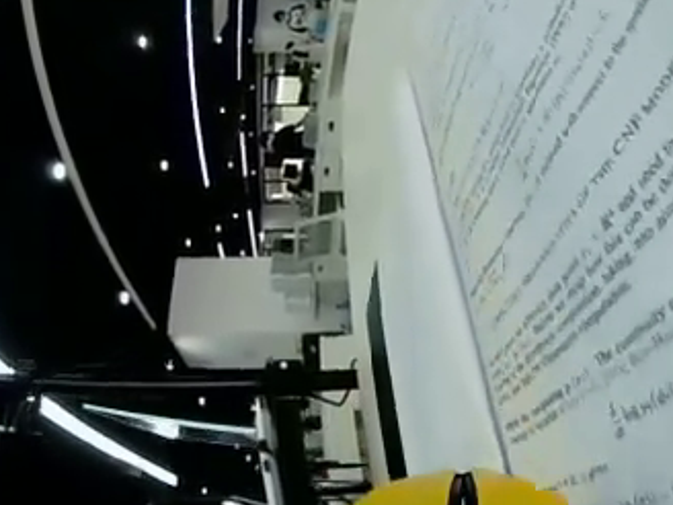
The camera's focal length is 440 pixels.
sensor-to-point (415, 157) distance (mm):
204
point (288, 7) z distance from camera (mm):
5439
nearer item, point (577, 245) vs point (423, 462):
point (577, 245)
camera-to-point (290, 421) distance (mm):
567
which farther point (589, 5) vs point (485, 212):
point (485, 212)
